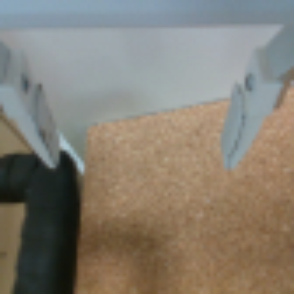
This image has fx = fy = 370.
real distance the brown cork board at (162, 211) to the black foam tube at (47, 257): 184 millimeters.
